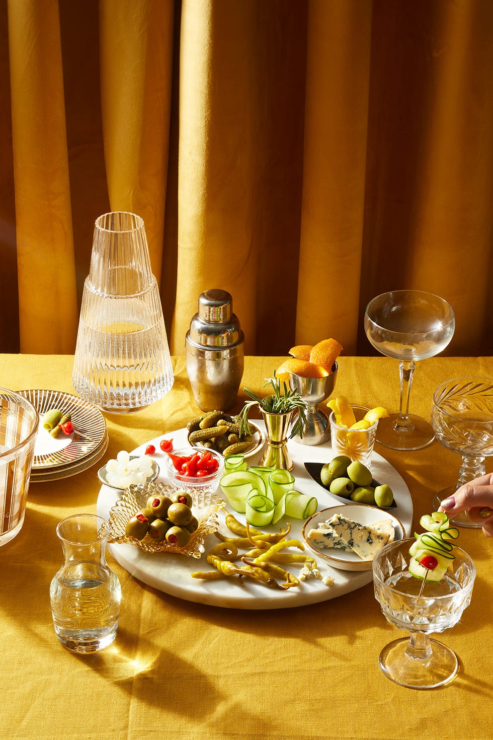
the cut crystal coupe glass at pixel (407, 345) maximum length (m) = 0.19
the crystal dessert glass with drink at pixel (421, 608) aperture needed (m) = 0.08
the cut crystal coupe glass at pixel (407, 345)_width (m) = 0.08
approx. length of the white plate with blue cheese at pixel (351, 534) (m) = 0.10
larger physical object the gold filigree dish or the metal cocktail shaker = metal cocktail shaker
